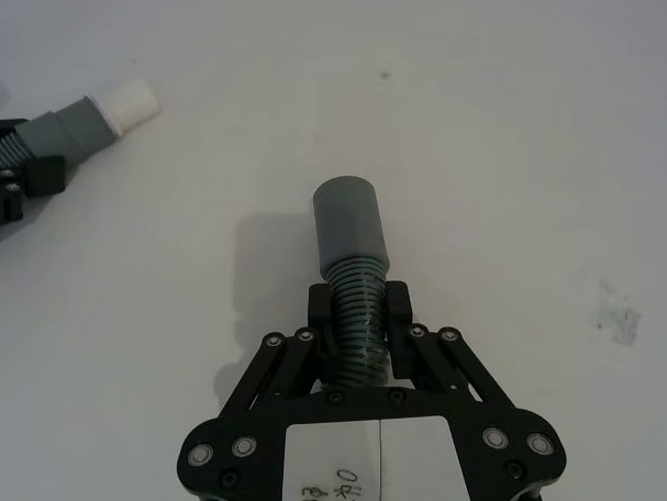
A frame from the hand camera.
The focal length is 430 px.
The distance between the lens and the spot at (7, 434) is 16.4 centimeters.
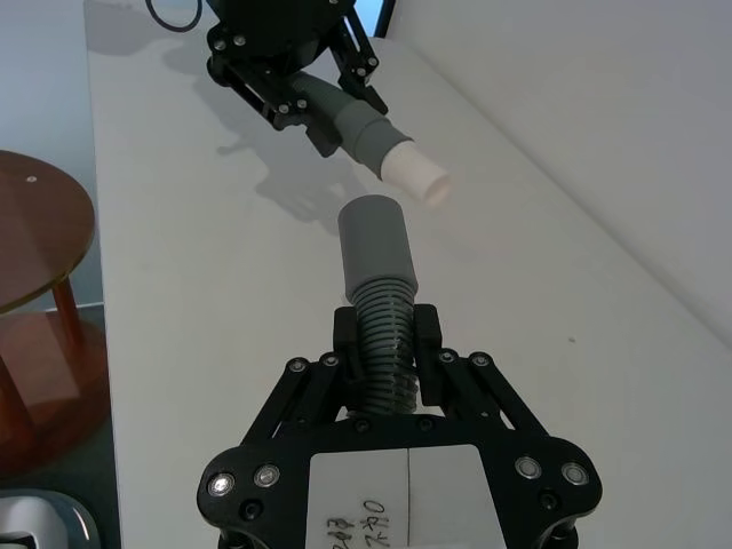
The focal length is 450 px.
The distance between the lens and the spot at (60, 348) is 103.8 centimeters.
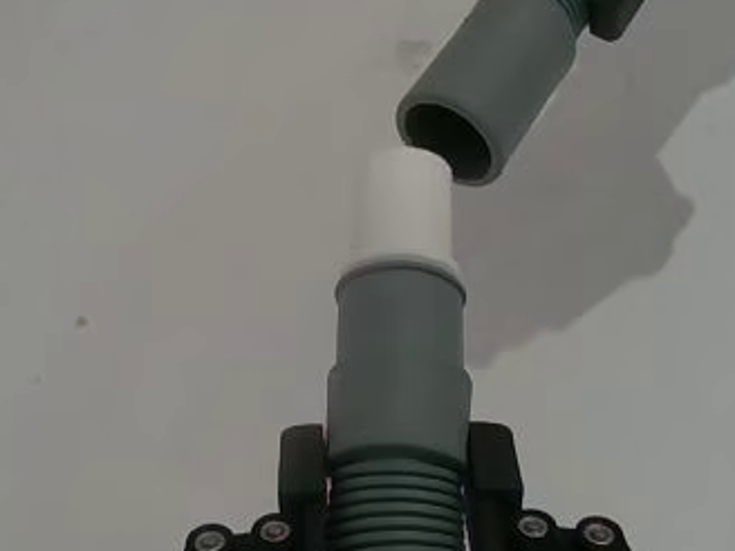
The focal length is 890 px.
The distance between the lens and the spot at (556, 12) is 20.0 centimeters.
